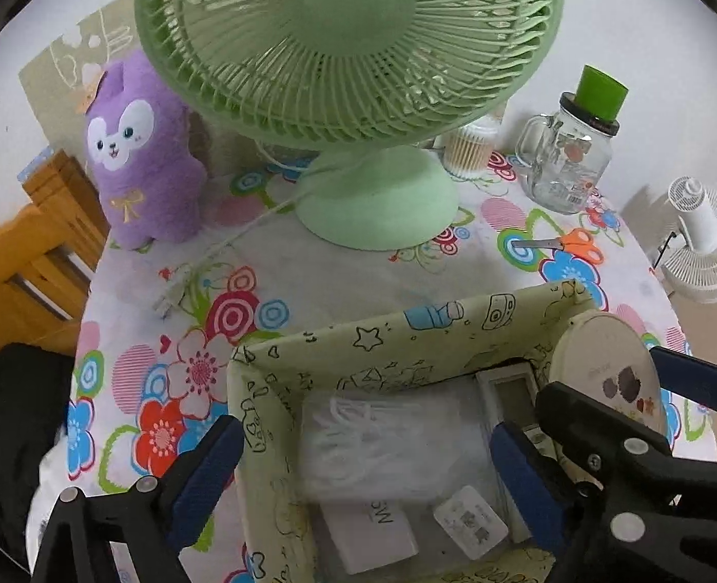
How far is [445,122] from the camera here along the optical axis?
176mm

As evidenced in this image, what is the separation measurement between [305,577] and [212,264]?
27.2cm

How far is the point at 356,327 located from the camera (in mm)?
136

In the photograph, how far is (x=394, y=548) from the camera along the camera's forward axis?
129mm

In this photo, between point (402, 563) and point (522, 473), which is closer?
point (522, 473)

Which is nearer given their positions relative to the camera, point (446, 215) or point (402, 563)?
point (402, 563)

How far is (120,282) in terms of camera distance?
282 millimetres

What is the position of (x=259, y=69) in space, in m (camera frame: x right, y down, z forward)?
(-0.046, -0.108, 0.118)

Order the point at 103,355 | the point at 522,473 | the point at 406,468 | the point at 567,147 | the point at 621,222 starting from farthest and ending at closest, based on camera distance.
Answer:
the point at 621,222 > the point at 567,147 > the point at 103,355 > the point at 406,468 > the point at 522,473

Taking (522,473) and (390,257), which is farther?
(390,257)

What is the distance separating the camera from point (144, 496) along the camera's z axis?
0.055 metres

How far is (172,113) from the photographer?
22.5 cm

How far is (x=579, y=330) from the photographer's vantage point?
10.2 cm

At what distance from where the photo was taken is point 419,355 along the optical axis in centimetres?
15.6

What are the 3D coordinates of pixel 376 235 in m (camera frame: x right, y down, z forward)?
(0.017, -0.052, 0.288)

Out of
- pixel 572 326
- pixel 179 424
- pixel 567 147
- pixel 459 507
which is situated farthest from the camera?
pixel 567 147

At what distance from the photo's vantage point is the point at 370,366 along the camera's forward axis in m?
0.150

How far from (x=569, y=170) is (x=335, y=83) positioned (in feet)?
0.938

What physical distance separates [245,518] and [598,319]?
16.7 cm

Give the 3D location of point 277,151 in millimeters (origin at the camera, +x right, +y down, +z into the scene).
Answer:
(-101, -179, 361)

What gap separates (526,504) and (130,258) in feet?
1.341

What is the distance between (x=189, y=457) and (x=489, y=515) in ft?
0.482

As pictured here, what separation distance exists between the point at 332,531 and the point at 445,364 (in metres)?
0.119
